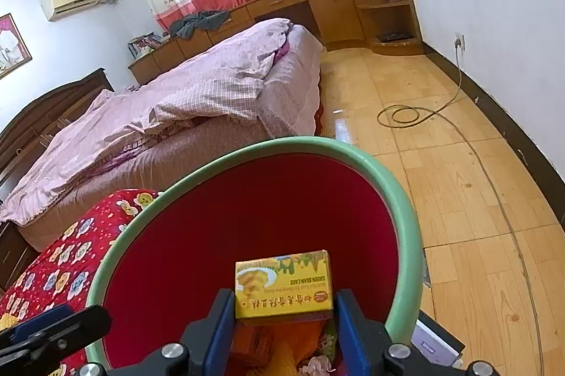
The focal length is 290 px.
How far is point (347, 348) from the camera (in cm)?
9.0
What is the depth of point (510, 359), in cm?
45.4
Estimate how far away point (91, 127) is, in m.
1.85
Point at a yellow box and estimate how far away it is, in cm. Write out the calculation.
Location: (286, 288)
Opposite edges: (235, 292), (331, 284)
Size in pixels = √((331 − 235)² + (292 − 284)²) = 96 px
Real size ≈ 3.9 cm
Depth = focal length × real size ÷ size in pixels = 290 × 3.9 ÷ 96 = 11.8 cm
